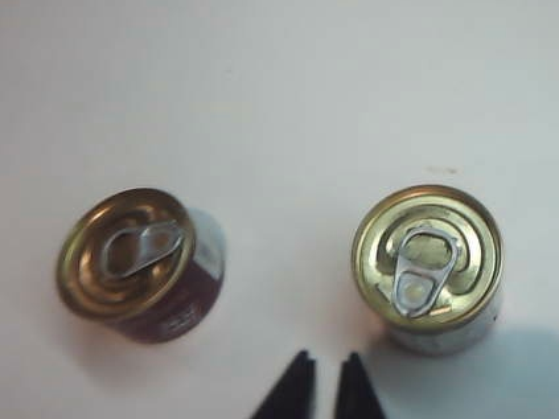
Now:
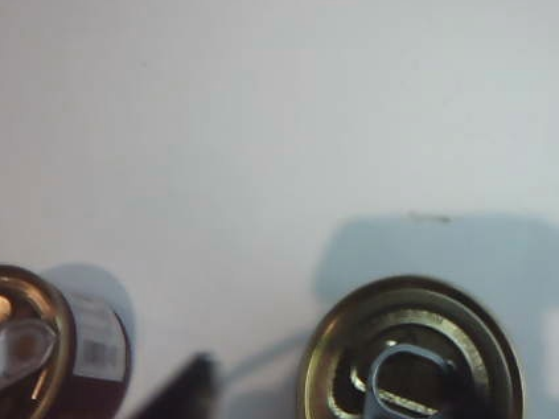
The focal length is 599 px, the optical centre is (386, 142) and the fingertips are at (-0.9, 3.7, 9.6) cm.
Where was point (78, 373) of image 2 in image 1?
[196, 260]
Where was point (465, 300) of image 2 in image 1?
[466, 201]
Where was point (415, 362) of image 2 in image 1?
[431, 239]
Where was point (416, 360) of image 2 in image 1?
[432, 237]
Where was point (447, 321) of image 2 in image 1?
[453, 214]
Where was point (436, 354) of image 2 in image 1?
[445, 234]
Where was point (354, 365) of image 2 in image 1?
[390, 241]
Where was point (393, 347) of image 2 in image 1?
[416, 230]
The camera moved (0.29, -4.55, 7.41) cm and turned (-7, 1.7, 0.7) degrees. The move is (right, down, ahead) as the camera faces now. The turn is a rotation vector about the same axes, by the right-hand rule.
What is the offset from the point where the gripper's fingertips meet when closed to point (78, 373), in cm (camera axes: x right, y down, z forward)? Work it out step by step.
In image 1: (196, 260)
Lens distortion: small
Without the rotation = (196, 260) rotated by (7, -1.7, -0.7) degrees = (181, 189)
Disparity in y = 189 − 373 = -184 px
Pixels from centre = 189 − 142 = 47 px
Depth = (focal length × move down − pixels from centre × move ahead) / disparity = (599 × (-4.55) − 47 × 7.41) / (-184) = (-2725.45 − 348.27) / (-184) = -3073.72 / (-184) = 16.7 cm
Right of the camera = (x − centre x) × depth / focal length = (78 − 386) × 16.7 / 599 = -8.6 cm
Down from the camera = (y − centre y) × depth / focal length = (373 − 142) × 16.7 / 599 = 6.4 cm
From the fingertips = (right, down, depth) − fingertips = (-8.6, 6.4, 16.7) − (-0.9, 3.7, 9.6) = (-7.7, 2.7, 7.1) cm
Would closing now pinch that exact spot? no
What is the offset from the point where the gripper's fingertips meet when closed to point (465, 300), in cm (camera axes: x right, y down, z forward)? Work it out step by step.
In image 1: (466, 201)
Lens distortion: small
Without the rotation = (466, 201) rotated by (7, -1.7, -0.7) degrees = (448, 127)
Disparity in y = 127 − 300 = -173 px
Pixels from centre = 127 − 142 = -15 px
Depth = (focal length × move down − pixels from centre × move ahead) / disparity = (599 × (-4.55) − (-15) × 7.41) / (-173) = (-2725.45 − (-111.15)) / (-173) = -2614.3 / (-173) = 15.1 cm
Right of the camera = (x − centre x) × depth / focal length = (465 − 386) × 15.1 / 599 = 2.0 cm
Down from the camera = (y − centre y) × depth / focal length = (300 − 142) × 15.1 / 599 = 4.0 cm
From the fingertips = (right, down, depth) − fingertips = (2.0, 4.0, 15.1) − (-0.9, 3.7, 9.6) = (2.9, 0.3, 5.5) cm
Would closing now pinch that exact spot? no
